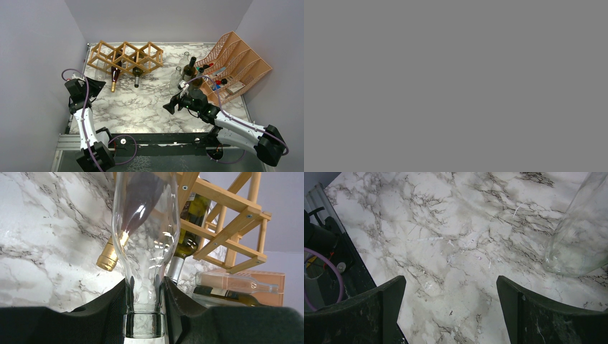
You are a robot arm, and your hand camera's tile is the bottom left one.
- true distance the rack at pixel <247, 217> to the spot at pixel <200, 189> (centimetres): 8.0
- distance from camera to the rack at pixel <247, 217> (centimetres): 22.7
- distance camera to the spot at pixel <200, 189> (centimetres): 22.4
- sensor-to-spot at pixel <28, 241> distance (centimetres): 21.1
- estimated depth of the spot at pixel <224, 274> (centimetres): 60.2
